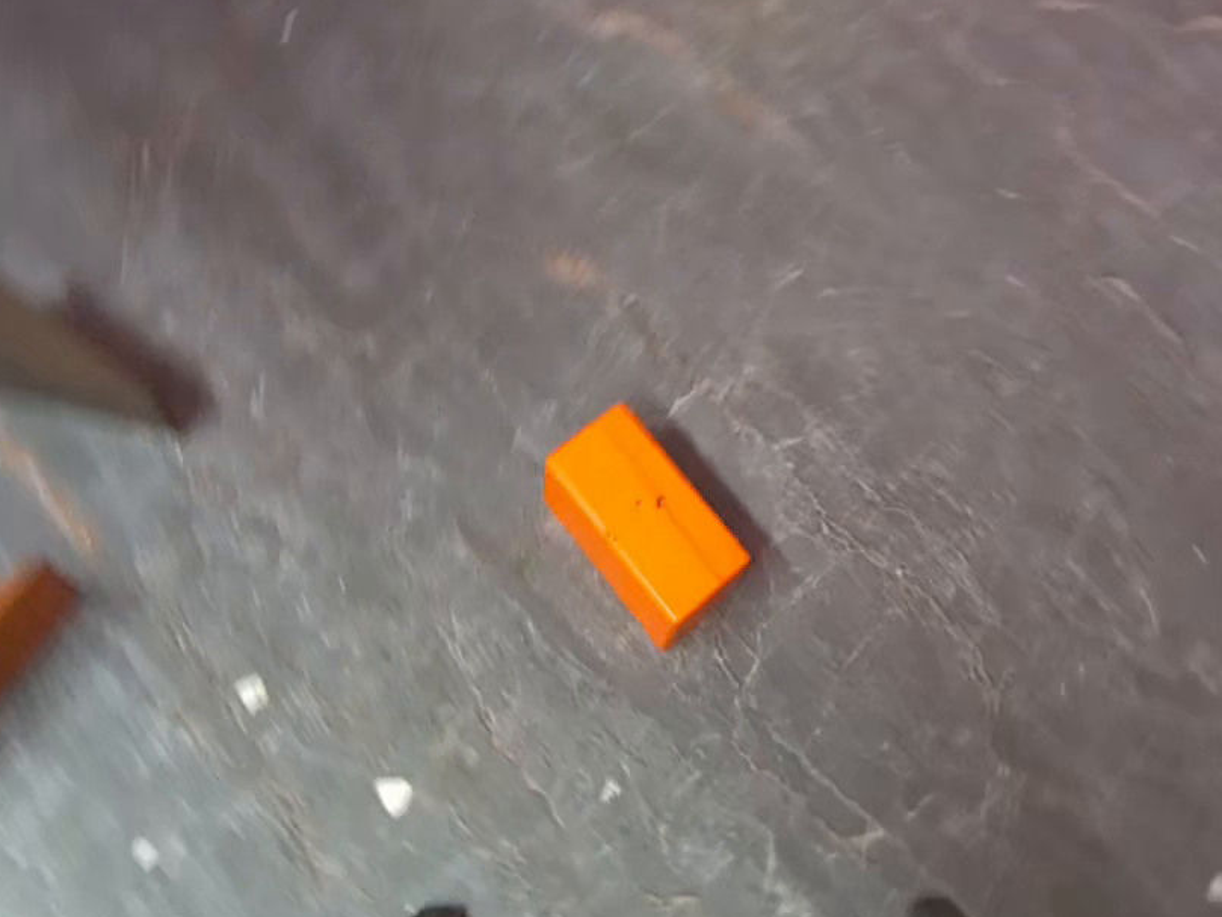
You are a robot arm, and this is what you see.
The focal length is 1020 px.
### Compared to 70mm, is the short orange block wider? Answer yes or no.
No.

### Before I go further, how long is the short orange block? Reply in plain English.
60mm, roughly.

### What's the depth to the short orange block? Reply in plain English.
Roughly 289mm.

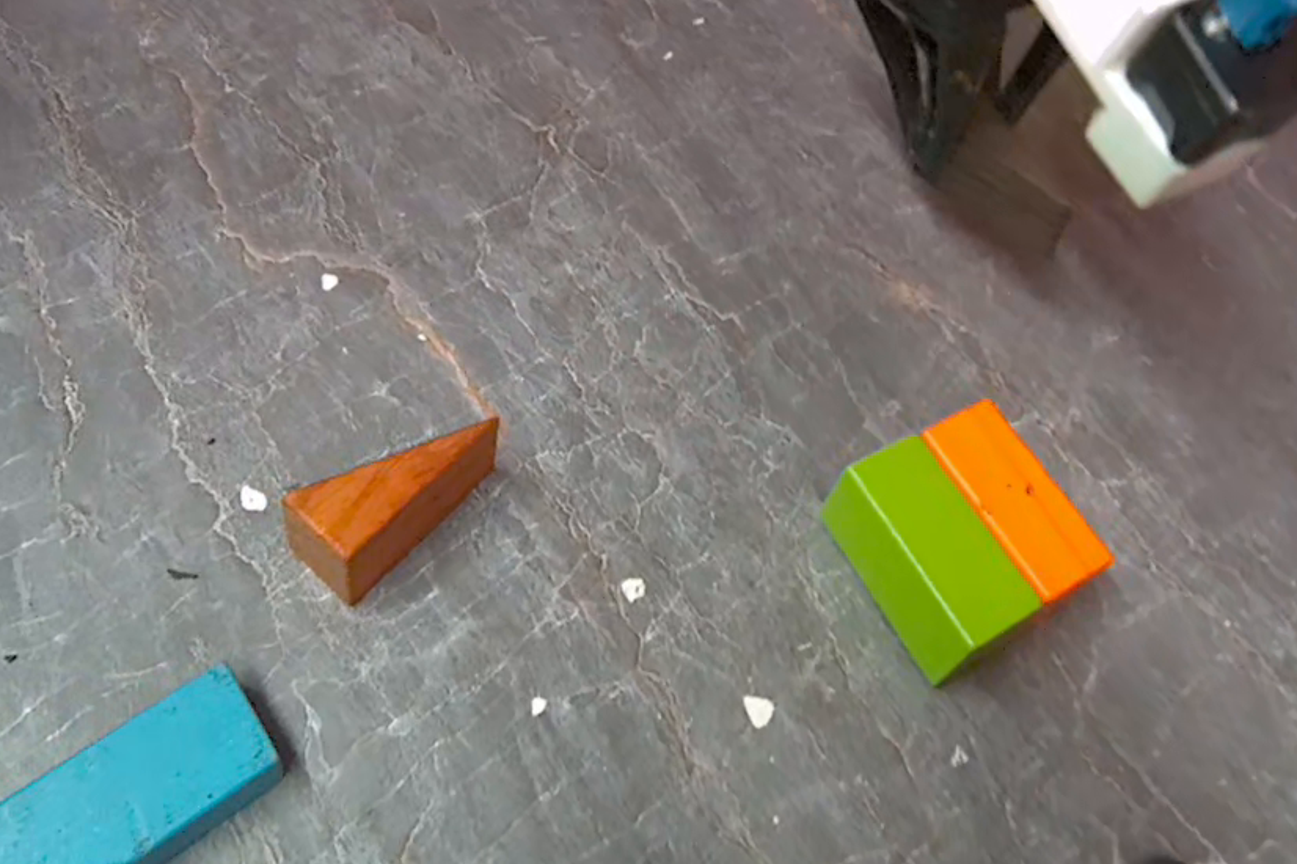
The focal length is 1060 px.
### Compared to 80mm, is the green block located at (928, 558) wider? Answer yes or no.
No.

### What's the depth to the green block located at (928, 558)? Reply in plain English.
Roughly 307mm.

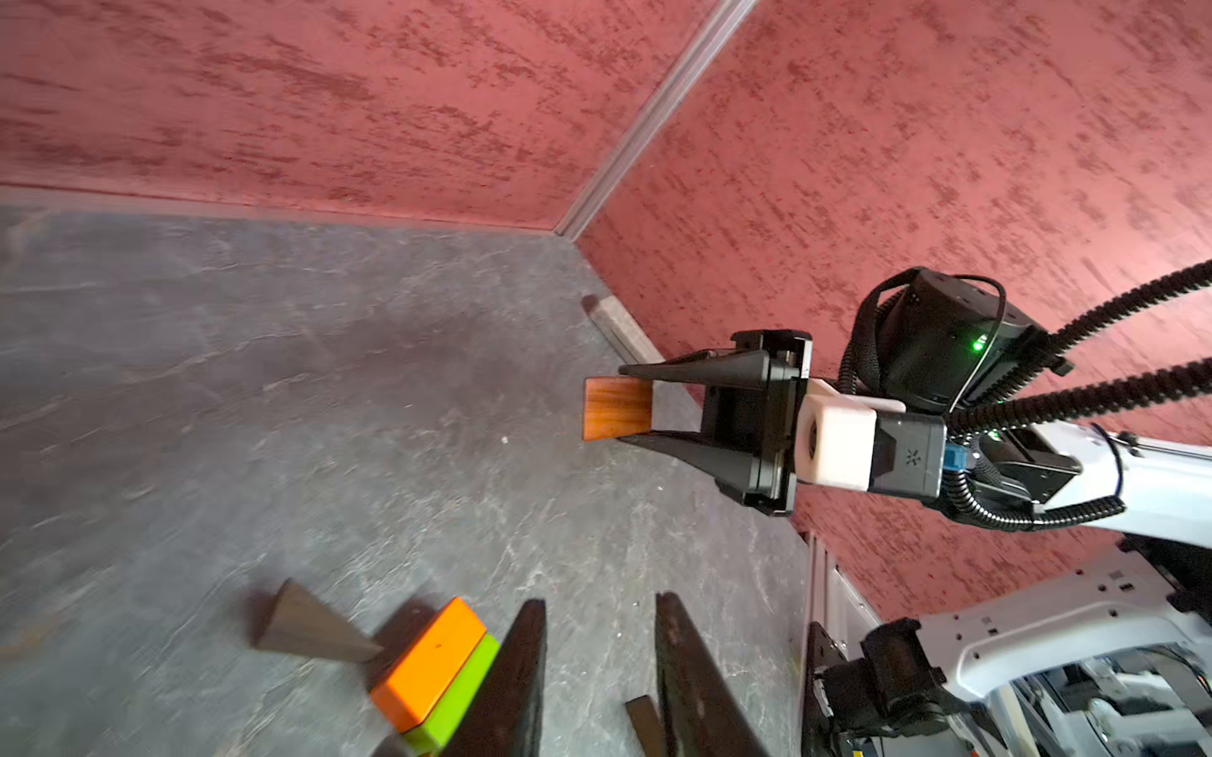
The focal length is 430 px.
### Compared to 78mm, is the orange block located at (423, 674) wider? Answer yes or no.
No.

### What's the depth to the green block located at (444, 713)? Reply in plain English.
Roughly 243mm.

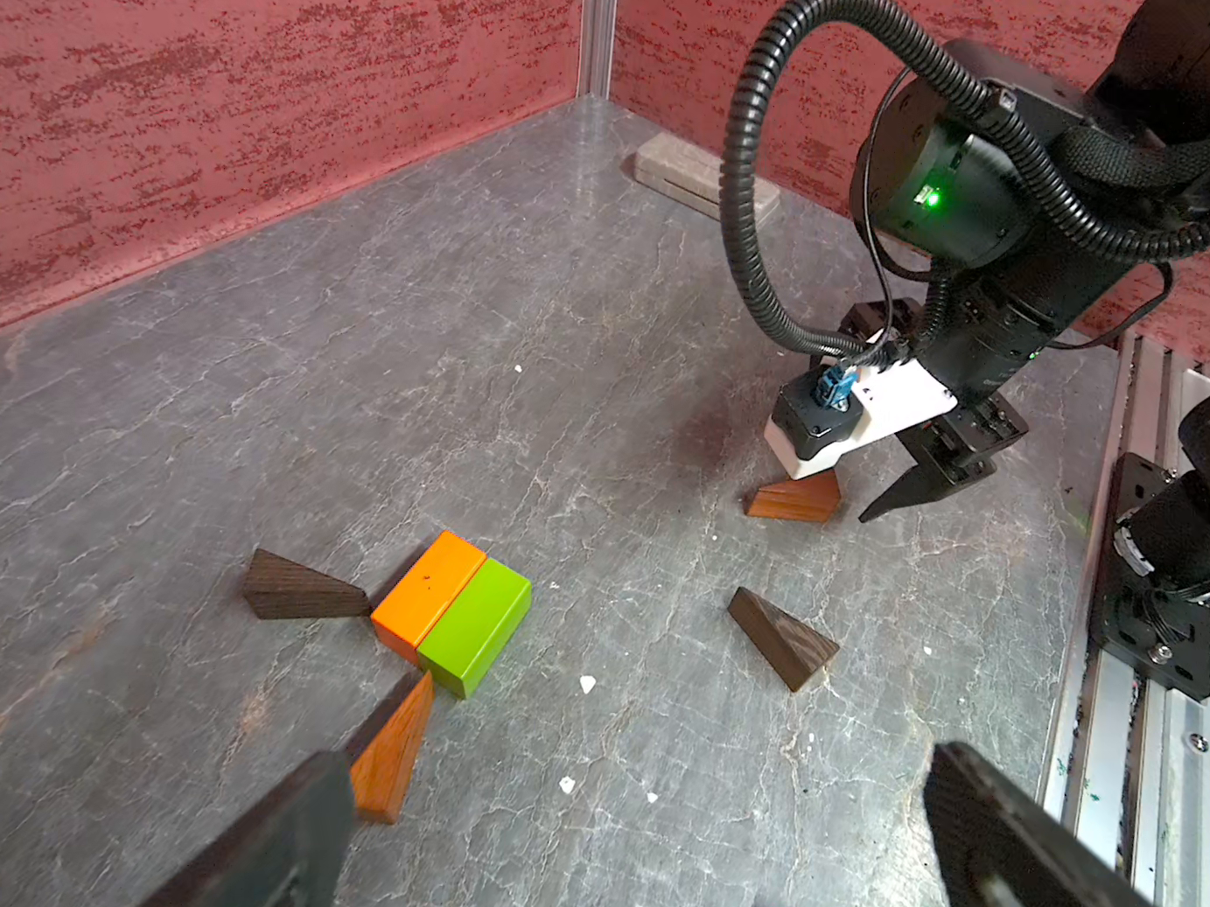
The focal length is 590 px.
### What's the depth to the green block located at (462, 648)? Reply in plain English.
Roughly 304mm.

